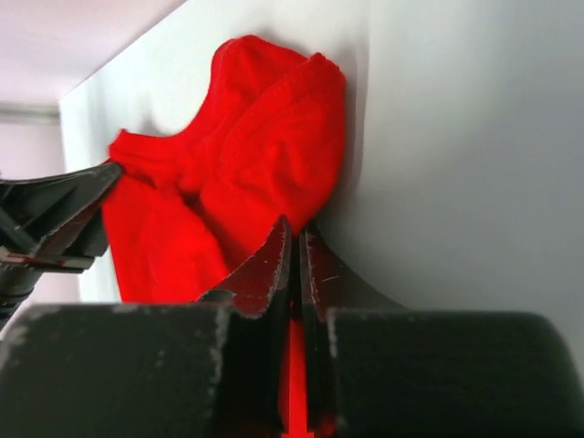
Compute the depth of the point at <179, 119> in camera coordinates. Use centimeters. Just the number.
25.9
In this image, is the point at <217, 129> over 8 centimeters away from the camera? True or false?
True.
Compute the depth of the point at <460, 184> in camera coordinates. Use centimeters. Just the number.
10.6
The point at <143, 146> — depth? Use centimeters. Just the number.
27.4
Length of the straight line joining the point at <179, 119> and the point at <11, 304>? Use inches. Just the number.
8.1
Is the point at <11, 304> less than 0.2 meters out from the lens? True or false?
False.
